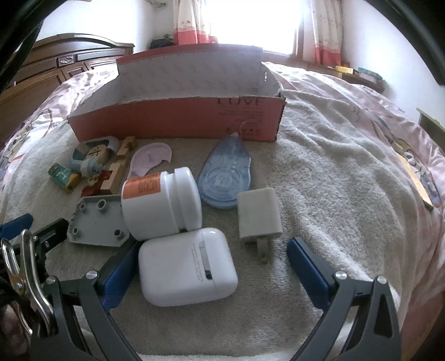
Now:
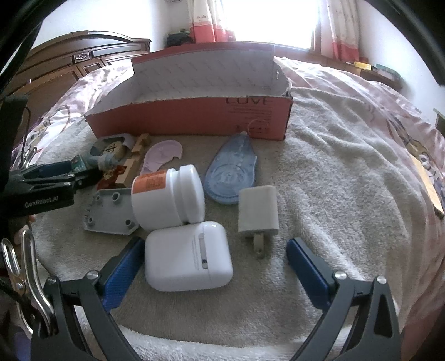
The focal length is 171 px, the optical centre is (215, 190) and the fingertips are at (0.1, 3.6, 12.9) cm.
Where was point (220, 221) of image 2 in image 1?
[217, 226]
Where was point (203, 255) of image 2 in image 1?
[205, 264]
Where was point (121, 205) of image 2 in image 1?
[108, 213]
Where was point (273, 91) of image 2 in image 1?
[261, 93]
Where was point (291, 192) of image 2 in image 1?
[286, 193]
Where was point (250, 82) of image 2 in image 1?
[238, 84]
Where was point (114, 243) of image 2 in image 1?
[104, 256]
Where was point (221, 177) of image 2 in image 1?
[215, 181]
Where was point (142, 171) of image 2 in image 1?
[129, 176]
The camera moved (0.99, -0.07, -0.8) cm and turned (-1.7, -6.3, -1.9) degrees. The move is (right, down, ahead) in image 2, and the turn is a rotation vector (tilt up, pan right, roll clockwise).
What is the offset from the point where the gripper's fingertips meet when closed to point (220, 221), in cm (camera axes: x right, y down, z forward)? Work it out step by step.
Match in image 1: (217, 226)
Lens distortion: small
Corrected for the turn = (217, 226) rotated by (1.7, 6.3, 1.9) degrees = (235, 221)
Parallax in x = 235 - 220 = 15 px
Pixels from centre = 235 - 215 = 20 px
Depth = (focal length * move right - pixels from centre * move ahead) / parallax = (171 * 0.99 - 20 * (-0.8)) / 15 = (169.29 - (-16)) / 15 = 185.29 / 15 = 12.4 cm
Right of the camera = (x - centre x) * depth / focal length = (220 - 215) * 12.4 / 171 = 0.4 cm
Down from the camera = (y - centre y) * depth / focal length = (221 - 190) * 12.4 / 171 = 2.2 cm
Offset = (right, down, depth) - fingertips = (0.4, 2.2, 12.4) - (0.1, 3.6, 12.9) = (0.3, -1.4, -0.5) cm
Between the fingers? maybe
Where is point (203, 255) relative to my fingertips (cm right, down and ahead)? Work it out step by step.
Match in image 1: (205, 264)
Lens distortion: small
Corrected for the turn = (205, 264) rotated by (1.7, 6.3, 1.9) degrees = (221, 258)
Parallax in x = 221 - 203 = 18 px
Pixels from centre = 221 - 215 = 6 px
Depth = (focal length * move right - pixels from centre * move ahead) / parallax = (171 * 0.99 - 6 * (-0.8)) / 18 = (169.29 - (-4.8)) / 18 = 174.09 / 18 = 9.7 cm
Right of the camera ~ -0.7 cm
Down from the camera ~ 3.9 cm
Offset = (right, down, depth) - fingertips = (-0.7, 3.9, 9.7) - (0.1, 3.6, 12.9) = (-0.8, 0.3, -3.2) cm
Between the fingers? maybe
